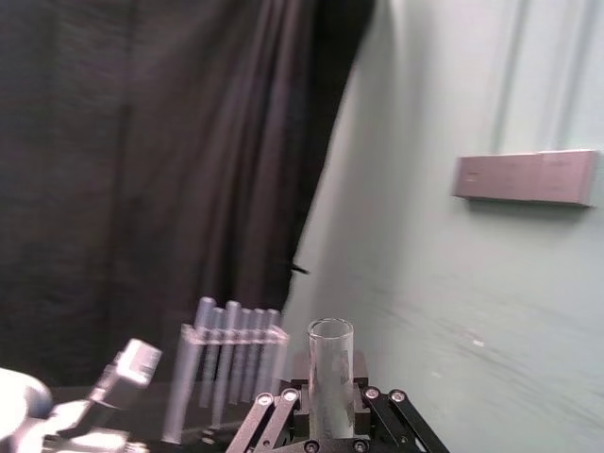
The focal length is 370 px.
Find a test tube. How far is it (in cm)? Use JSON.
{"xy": [332, 373], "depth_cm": 14.1}
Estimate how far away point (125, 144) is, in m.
1.048
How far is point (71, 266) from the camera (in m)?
1.058
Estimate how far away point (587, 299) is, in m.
0.569
